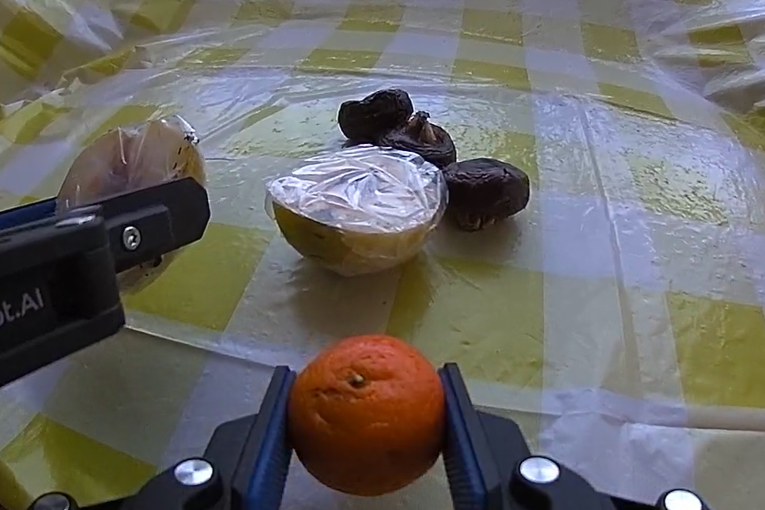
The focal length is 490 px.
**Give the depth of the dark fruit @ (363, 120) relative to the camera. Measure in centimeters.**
24.1 centimeters, roughly.

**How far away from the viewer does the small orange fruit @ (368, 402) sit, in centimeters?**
Roughly 9.7 centimeters from the viewpoint.

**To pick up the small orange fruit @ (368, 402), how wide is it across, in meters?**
I'd put it at 0.034 meters.

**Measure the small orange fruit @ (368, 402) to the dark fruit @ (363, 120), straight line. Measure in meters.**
roughly 0.175 meters

